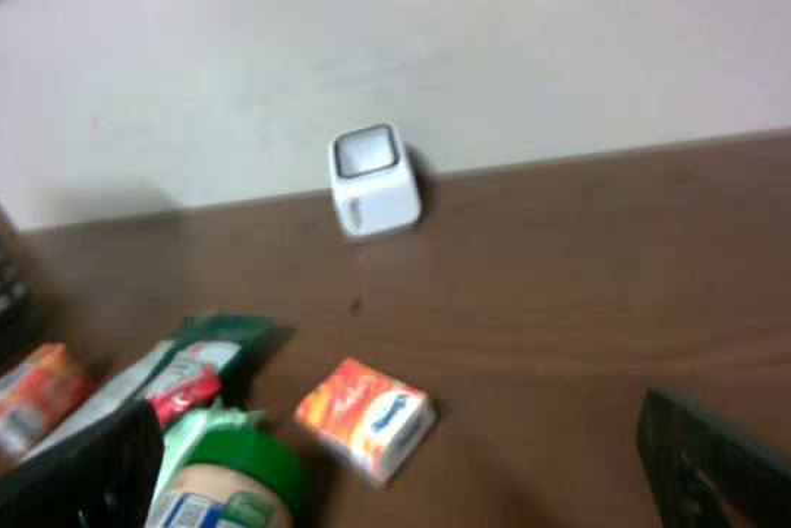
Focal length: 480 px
To bring the orange snack packet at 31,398 to the box at 366,412, should the robot move it toward the left or the right side of the image?
Answer:
right
Does a forward translation of 30 centimetres leave the gripper's fingertips short of the point level with the box at 366,412? Yes or no?
Answer:
no
gripper goes 40 centimetres forward, fingertips short of the orange snack packet? Yes or no?
Answer:
no
